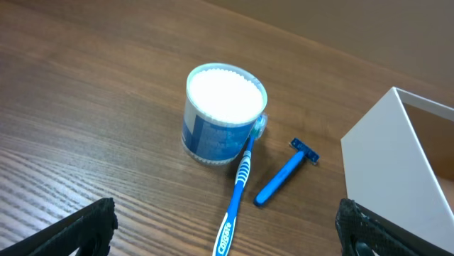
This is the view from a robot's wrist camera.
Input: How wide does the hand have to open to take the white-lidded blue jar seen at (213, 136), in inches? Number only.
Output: 2.8
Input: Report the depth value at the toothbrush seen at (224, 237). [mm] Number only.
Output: 211
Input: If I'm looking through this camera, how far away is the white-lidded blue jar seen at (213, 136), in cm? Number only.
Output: 22.3
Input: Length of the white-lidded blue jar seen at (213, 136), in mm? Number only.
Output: 111
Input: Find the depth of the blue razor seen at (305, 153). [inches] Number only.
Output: 11.7
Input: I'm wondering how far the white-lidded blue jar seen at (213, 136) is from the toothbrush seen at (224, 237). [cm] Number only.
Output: 9.4
